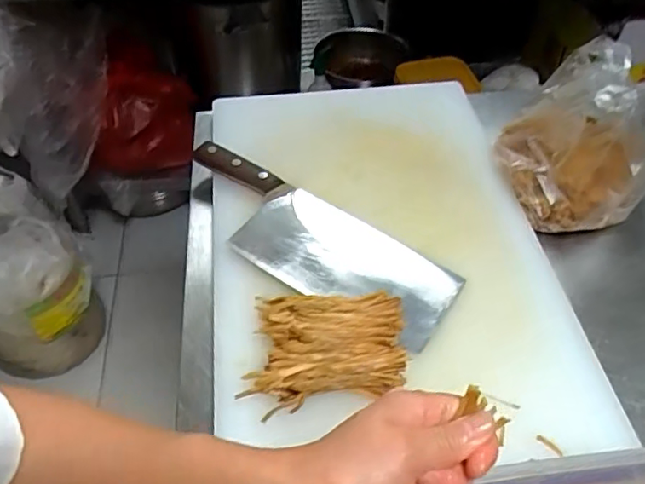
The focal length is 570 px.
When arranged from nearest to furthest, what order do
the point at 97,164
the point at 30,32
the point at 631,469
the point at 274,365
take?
the point at 631,469 → the point at 274,365 → the point at 30,32 → the point at 97,164

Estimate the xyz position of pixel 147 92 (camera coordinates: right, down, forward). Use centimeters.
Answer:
(-45.8, -39.2, 150.0)

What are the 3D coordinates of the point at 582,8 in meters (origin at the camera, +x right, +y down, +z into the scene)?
(0.731, -0.655, 1.608)

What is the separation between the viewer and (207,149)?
2.247 feet

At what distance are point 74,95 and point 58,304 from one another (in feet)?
1.526

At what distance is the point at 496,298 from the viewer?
0.565m

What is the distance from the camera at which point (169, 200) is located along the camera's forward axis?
170.7 centimetres

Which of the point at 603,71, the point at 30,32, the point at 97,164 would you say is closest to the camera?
the point at 603,71

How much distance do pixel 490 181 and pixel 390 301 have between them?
8.08 inches

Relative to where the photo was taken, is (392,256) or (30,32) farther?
(30,32)

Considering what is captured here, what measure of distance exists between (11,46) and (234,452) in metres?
1.191

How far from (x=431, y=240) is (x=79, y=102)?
0.990 m

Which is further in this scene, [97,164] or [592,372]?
[97,164]

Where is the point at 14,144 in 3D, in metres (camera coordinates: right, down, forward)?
(-0.660, -0.209, 1.224)

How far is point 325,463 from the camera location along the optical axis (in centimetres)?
27.2

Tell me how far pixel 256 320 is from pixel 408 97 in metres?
0.399

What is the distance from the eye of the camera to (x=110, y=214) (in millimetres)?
1702

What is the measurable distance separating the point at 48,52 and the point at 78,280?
501 millimetres

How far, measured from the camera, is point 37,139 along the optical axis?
1221 mm

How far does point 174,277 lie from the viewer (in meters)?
1.632

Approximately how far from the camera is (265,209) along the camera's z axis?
641 mm

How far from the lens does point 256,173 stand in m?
0.661

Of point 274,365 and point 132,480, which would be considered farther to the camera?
point 274,365
